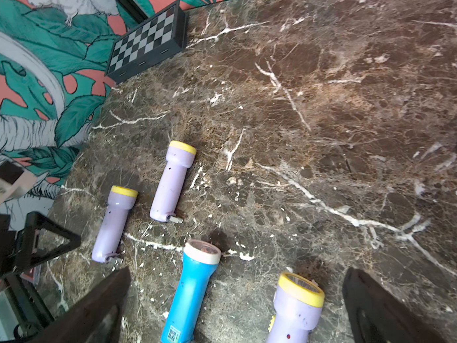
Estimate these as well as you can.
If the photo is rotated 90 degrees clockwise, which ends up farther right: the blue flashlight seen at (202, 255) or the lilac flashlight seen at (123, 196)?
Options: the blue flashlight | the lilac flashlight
the lilac flashlight

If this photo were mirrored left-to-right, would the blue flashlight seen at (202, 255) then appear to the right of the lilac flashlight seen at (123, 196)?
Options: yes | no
no

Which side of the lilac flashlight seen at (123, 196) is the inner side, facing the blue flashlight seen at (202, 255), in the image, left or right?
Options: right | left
right

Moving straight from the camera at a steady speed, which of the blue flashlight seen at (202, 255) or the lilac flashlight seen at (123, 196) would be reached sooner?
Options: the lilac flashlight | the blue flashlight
the blue flashlight

